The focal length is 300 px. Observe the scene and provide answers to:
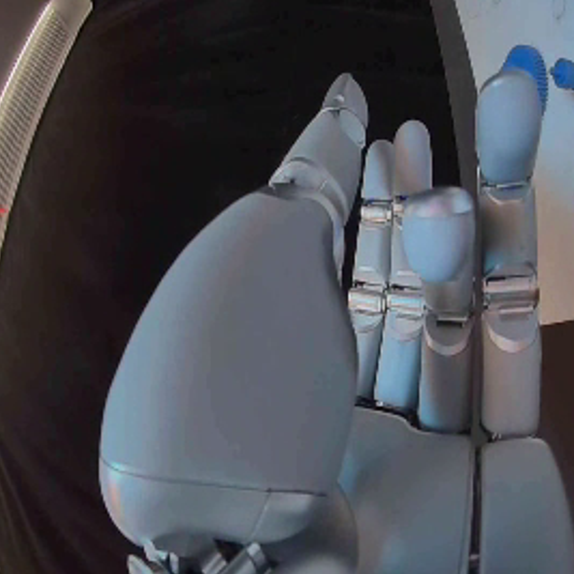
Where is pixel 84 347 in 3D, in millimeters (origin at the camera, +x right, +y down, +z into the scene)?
(-646, 171, 822)

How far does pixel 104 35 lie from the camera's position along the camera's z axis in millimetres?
1118

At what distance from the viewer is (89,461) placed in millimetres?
753

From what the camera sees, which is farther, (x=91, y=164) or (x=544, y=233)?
(x=91, y=164)

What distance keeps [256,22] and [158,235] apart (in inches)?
25.54

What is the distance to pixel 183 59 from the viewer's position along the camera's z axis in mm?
891

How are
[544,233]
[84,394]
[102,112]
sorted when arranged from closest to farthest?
1. [544,233]
2. [84,394]
3. [102,112]

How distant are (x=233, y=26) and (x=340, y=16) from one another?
381 millimetres

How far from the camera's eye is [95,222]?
0.890 meters

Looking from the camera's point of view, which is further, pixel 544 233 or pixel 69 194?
pixel 69 194

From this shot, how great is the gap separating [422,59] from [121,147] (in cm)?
101.6

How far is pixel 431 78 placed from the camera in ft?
2.088

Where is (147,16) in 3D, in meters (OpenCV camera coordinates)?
(-0.673, -0.956, 1.025)

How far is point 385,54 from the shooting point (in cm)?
68.0

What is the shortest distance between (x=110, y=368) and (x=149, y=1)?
1.302 meters

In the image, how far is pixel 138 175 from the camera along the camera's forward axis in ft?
2.823

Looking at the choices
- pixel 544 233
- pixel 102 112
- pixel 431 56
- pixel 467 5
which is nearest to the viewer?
pixel 544 233

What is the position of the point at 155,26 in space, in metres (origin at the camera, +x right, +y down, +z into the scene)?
(-0.590, -0.861, 0.986)

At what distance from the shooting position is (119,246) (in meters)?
0.840

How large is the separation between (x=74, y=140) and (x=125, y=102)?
316 mm

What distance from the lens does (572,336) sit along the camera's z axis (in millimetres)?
140

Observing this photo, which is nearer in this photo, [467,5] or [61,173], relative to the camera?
[467,5]

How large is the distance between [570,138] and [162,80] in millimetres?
1140
